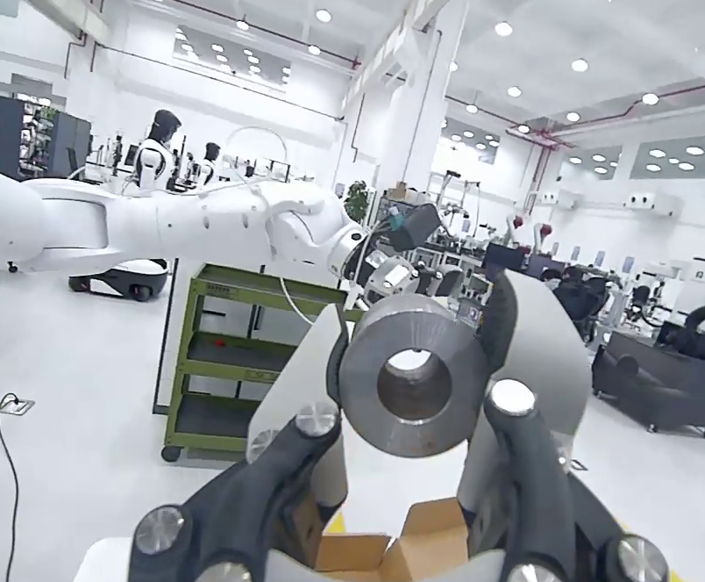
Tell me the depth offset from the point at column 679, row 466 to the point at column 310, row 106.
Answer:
4.43 m.
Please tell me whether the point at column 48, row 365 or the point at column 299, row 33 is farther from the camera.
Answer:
The point at column 299, row 33.
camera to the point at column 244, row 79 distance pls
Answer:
6.66 m.
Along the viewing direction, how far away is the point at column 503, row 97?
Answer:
6.55 m.
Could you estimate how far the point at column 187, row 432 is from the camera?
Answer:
1.65 m.
